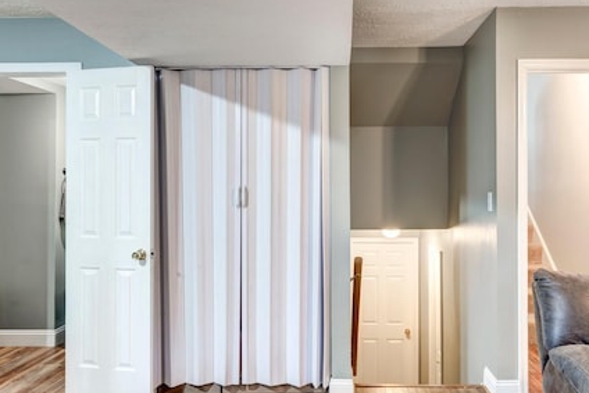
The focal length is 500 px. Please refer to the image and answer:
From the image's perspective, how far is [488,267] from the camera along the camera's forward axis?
10.8 ft

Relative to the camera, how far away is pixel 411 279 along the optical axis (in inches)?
235

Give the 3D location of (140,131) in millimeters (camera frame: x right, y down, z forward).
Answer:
(-948, -409, 3177)

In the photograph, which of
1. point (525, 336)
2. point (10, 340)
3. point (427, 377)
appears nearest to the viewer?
point (525, 336)

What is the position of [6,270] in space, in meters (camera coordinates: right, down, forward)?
(-2.54, 0.65, 4.66)

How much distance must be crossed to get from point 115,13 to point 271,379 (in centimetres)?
239

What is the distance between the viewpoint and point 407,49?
13.3 feet

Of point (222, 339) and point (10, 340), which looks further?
point (10, 340)

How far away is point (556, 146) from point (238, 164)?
3.41 metres

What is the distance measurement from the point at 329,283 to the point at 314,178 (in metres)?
0.71

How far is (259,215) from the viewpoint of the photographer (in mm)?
3345

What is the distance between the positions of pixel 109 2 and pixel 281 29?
796 millimetres

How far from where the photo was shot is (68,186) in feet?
10.7

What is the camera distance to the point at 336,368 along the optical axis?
3.31m

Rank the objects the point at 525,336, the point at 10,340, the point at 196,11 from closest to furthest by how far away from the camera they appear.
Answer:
the point at 196,11 → the point at 525,336 → the point at 10,340

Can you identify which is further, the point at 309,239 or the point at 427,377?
the point at 427,377

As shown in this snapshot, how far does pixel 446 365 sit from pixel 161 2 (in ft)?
15.0

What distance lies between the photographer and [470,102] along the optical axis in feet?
12.5

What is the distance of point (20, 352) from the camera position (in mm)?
4471

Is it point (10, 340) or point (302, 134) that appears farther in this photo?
point (10, 340)

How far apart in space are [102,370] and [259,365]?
3.18ft

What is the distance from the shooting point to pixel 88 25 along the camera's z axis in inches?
96.7

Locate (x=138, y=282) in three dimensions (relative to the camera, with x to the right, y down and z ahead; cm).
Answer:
(-96, 53, 320)
